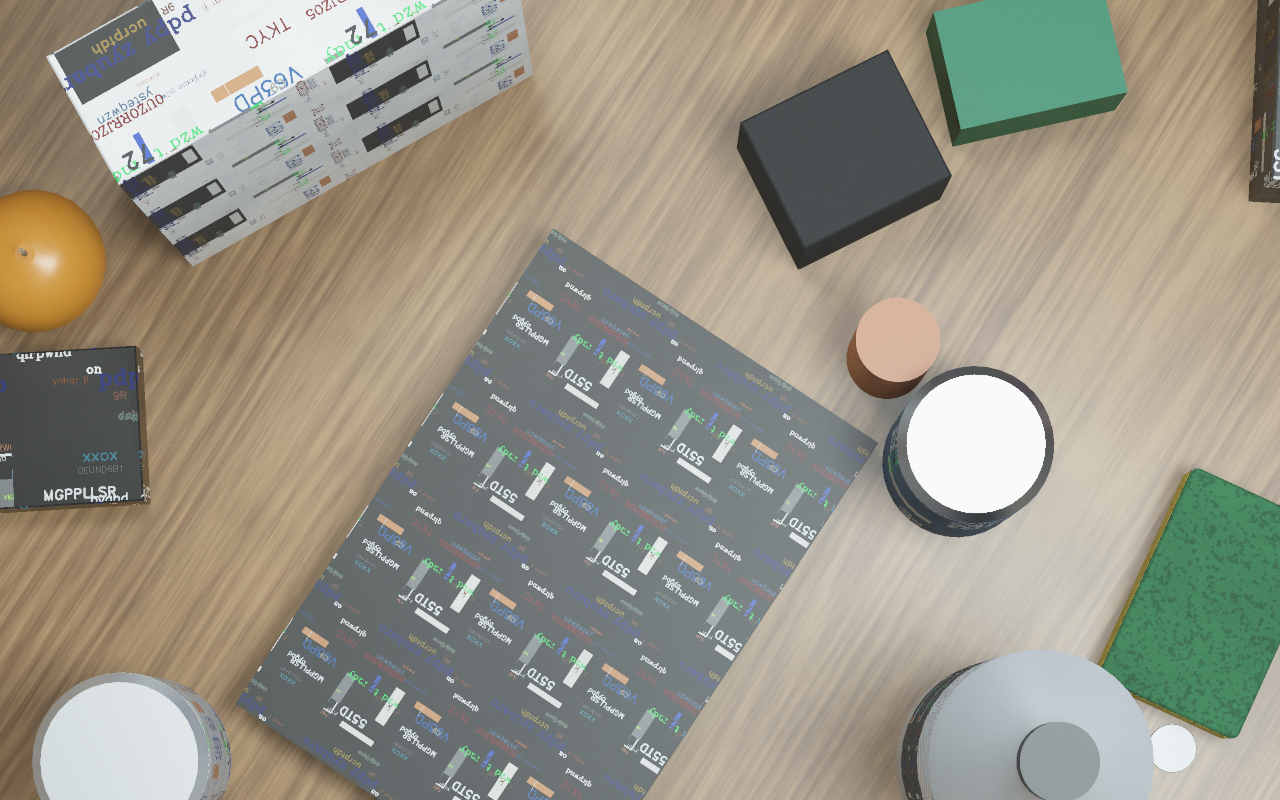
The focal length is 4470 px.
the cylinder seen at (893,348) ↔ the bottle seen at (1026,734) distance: 0.27 m.
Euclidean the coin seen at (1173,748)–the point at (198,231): 0.49 m.
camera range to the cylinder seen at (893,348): 1.90 m.
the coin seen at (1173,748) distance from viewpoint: 1.98 m.
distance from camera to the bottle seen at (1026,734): 1.69 m.
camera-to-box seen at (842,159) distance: 1.92 m.
